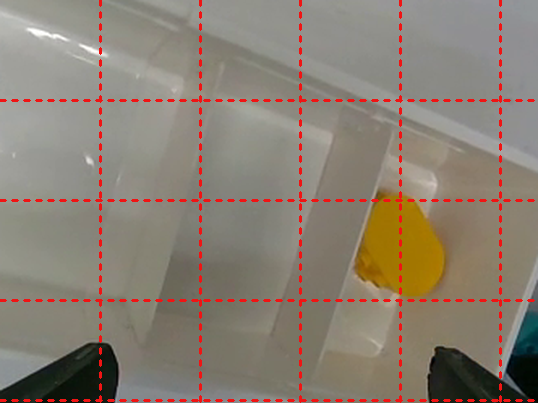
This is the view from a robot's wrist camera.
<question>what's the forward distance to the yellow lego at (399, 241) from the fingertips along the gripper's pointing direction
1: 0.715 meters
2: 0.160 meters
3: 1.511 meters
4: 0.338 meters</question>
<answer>2</answer>
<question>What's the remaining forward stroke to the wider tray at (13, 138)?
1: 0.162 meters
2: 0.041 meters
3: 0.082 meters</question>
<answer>1</answer>
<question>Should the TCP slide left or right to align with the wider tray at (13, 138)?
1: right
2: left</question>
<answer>2</answer>
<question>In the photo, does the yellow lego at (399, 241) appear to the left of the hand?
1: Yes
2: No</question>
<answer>2</answer>
